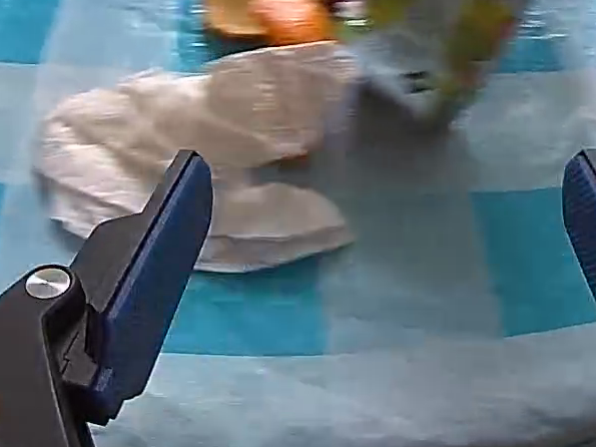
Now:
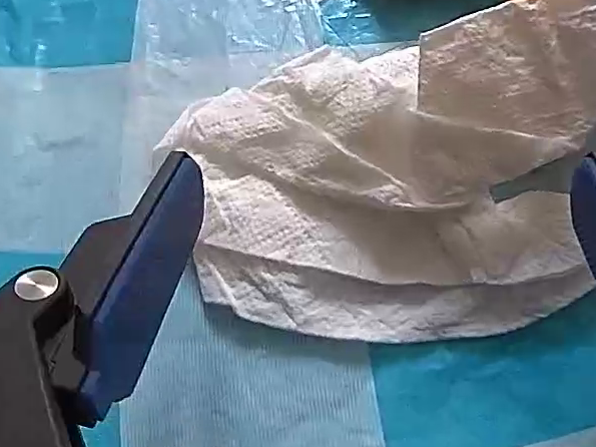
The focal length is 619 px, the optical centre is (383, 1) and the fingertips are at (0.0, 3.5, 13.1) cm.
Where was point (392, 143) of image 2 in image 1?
[182, 133]
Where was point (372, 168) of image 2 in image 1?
[168, 147]
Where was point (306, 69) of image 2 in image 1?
[142, 80]
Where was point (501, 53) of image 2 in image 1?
[254, 81]
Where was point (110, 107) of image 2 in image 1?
[20, 91]
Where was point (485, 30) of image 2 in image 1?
[246, 65]
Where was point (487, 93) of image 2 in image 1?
[240, 107]
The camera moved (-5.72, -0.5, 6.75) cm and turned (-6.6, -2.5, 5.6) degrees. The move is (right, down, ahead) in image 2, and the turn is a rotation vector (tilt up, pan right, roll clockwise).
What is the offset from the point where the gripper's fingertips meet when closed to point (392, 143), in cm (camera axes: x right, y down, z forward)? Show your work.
In image 1: (182, 133)
Lens distortion: too large to triangulate
Depth by eye: about 14.0 cm
Right of the camera = (x - centre x) * depth / focal length = (392 - 383) * 14.0 / 619 = 0.2 cm
Down from the camera = (y - centre y) * depth / focal length = (143 - 1) * 14.0 / 619 = 3.2 cm
From the fingertips = (right, down, depth) - fingertips = (0.2, 3.2, 14.0) - (0.0, 3.5, 13.1) = (0.2, -0.3, 0.9) cm
Between the fingers? maybe
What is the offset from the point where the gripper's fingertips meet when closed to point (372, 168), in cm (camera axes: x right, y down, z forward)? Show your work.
In image 1: (168, 147)
Lens distortion: too large to triangulate
Depth by eye: about 13.8 cm
Right of the camera = (x - centre x) * depth / focal length = (372 - 383) * 13.8 / 619 = -0.2 cm
Down from the camera = (y - centre y) * depth / focal length = (168 - 1) * 13.8 / 619 = 3.7 cm
From the fingertips = (right, down, depth) - fingertips = (-0.2, 3.7, 13.8) - (0.0, 3.5, 13.1) = (-0.2, 0.2, 0.7) cm
Between the fingers? maybe
